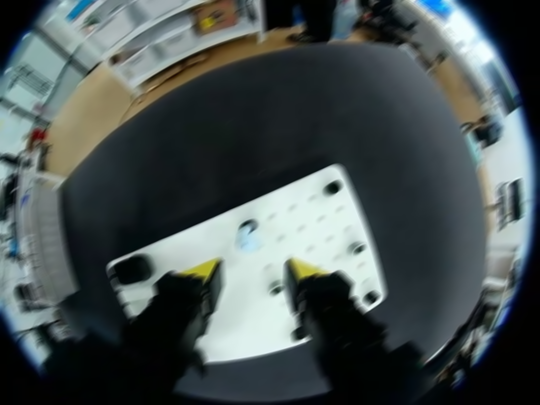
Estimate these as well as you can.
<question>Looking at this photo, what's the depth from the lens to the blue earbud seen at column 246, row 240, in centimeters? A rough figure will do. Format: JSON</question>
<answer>{"result_cm": 12}</answer>
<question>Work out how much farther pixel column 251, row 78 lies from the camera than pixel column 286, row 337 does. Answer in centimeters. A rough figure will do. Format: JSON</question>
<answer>{"result_cm": 4}</answer>
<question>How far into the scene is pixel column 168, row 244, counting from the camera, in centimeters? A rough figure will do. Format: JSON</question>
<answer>{"result_cm": 16}</answer>
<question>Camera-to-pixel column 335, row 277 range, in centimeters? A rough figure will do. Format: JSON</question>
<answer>{"result_cm": 8}</answer>
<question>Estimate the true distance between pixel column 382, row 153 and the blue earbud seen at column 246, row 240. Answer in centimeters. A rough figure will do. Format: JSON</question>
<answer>{"result_cm": 16}</answer>
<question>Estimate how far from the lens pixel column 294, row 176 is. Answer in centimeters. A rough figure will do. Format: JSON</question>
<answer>{"result_cm": 16}</answer>
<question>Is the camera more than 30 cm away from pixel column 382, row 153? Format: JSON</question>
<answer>{"result": false}</answer>
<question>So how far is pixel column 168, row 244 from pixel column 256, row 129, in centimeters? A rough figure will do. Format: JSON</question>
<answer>{"result_cm": 14}</answer>
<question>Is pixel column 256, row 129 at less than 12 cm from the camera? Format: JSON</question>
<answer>{"result": false}</answer>
